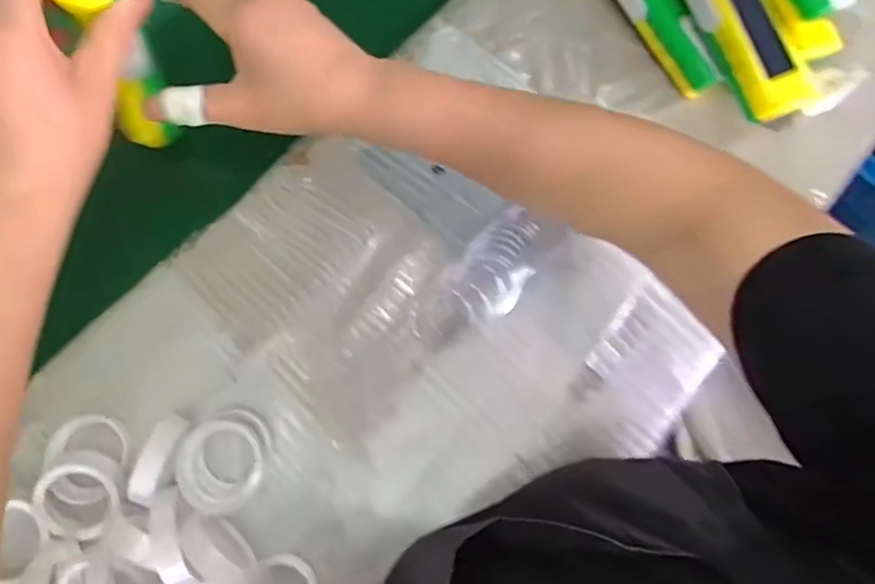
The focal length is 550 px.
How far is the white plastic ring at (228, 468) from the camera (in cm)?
36.2
